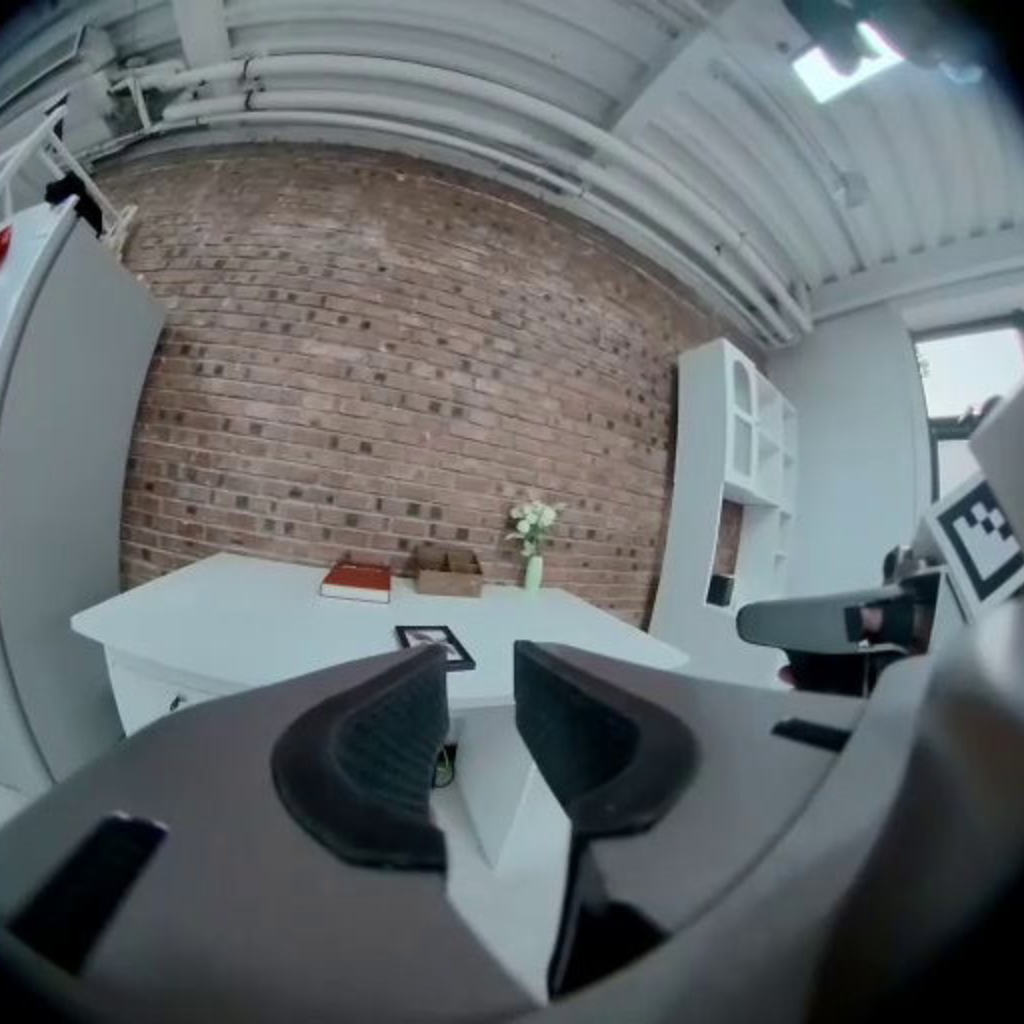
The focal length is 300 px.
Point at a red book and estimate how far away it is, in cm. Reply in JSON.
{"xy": [353, 581], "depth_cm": 71.2}
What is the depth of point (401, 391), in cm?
92.9
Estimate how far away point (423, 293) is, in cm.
92.9
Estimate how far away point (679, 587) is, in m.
1.137
